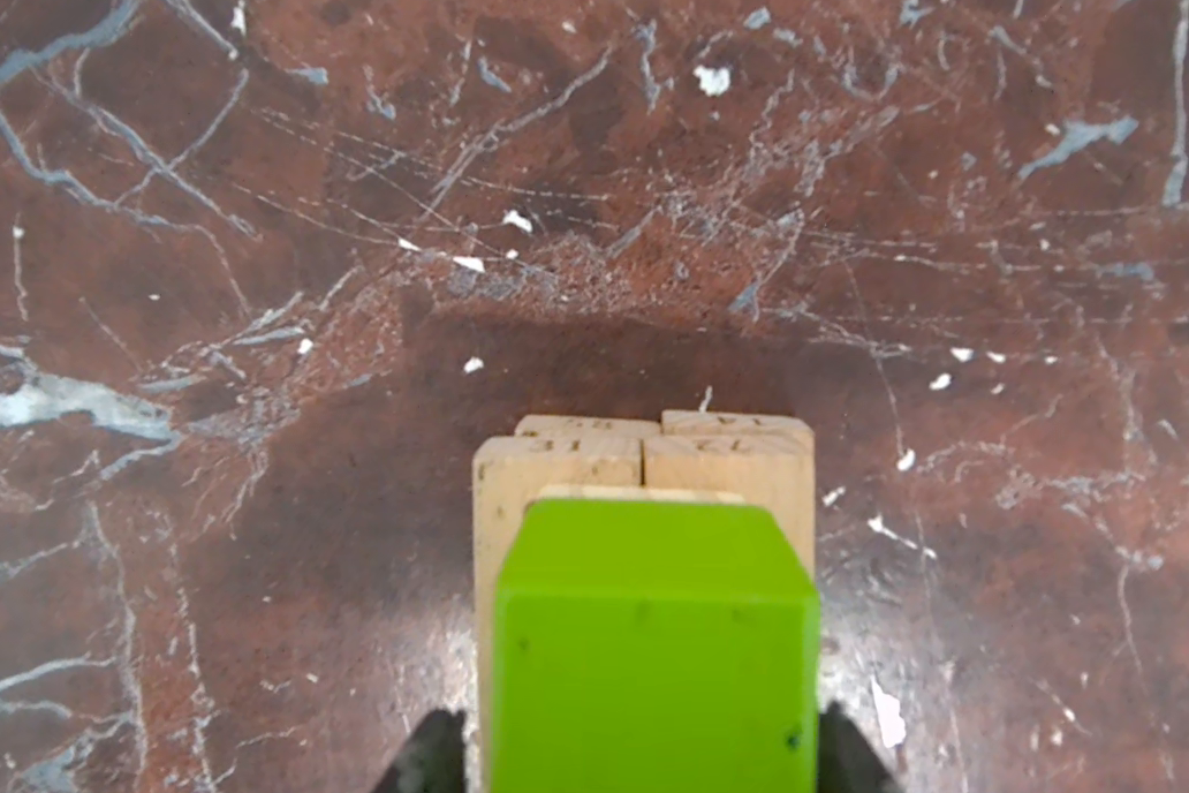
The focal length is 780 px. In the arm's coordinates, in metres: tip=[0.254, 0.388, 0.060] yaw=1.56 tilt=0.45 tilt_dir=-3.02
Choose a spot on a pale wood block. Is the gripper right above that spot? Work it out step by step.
Pale wood block: at (750, 463)
Where the gripper would land: (617, 749)
Error right in the picture ≈ 0.018 m
Error up in the picture ≈ 0.028 m
Picture right, in the arm's axes = (cos(yaw), sin(yaw)) = (cos(1.56), sin(1.56)) = (0.011, 1.000)
Picture up, in the arm's axes = (-sin(yaw), cos(yaw)) = (-1.000, 0.011)
Move = error right * picture right + error up * picture up = 0.018 * (0.011, 1.000) + 0.028 * (-1.000, 0.011) = (-0.028, 0.018) m
Goal = tip + move = (0.254, 0.388) + (-0.028, 0.018) = (0.226, 0.406) m
Distance to move = sqrt((-0.028)^2 + 0.018^2) = 0.033 m
Lined up (within 0.02 m)? 0.033 >= 0.02, so no
